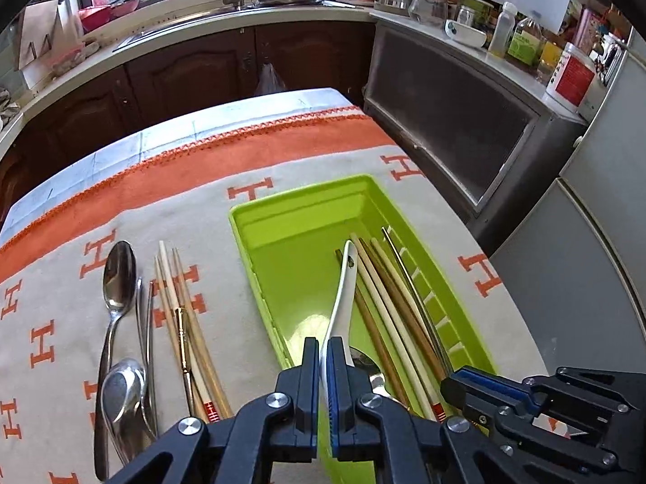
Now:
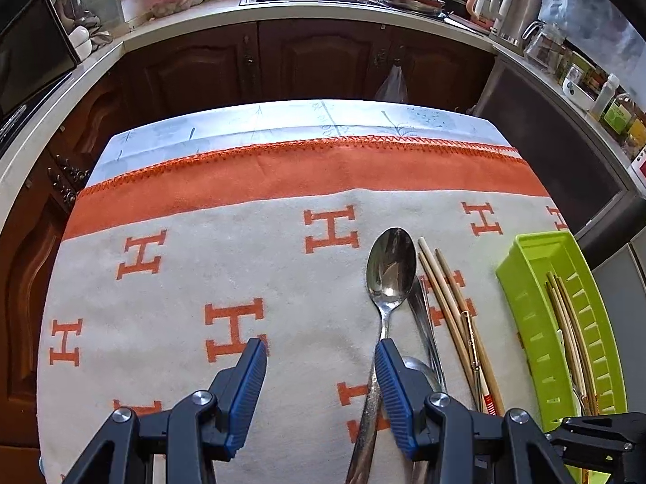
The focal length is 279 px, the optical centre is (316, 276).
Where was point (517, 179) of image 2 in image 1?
[337, 137]
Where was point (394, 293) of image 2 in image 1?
[115, 303]
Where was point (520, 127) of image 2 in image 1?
[411, 88]
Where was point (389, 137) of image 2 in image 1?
[181, 147]
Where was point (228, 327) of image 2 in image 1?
[39, 343]
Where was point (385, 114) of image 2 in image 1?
[193, 123]
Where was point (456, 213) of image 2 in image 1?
[217, 203]
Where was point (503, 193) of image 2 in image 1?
[300, 160]
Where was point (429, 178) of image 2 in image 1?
[200, 175]
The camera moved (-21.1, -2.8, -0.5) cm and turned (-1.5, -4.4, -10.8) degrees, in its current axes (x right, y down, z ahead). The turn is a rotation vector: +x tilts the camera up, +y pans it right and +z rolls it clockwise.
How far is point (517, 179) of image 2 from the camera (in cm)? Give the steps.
In image 1: (337, 137)
Lens distortion: too large to triangulate
Estimated depth: about 31.2 cm
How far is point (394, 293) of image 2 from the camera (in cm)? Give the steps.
In image 1: (115, 303)
Lens distortion: too large to triangulate
Estimated depth: about 20.5 cm
